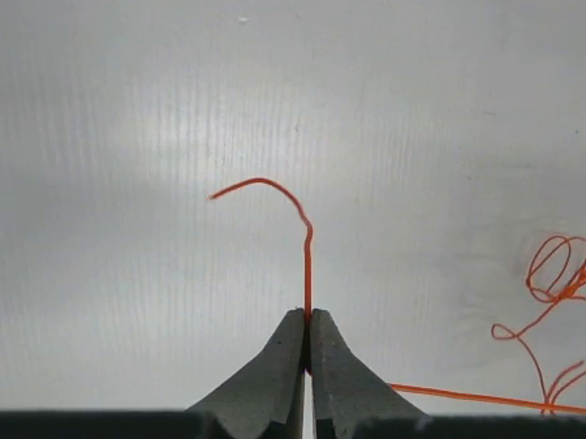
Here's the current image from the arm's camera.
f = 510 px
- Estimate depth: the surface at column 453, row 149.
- 12.8 in
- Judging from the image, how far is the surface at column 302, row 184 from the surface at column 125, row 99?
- 4.0 in
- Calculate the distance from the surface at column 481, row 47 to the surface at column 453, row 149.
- 2.5 in
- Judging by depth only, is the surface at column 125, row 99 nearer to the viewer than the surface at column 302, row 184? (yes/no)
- yes
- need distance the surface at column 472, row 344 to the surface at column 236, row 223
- 8.2 in
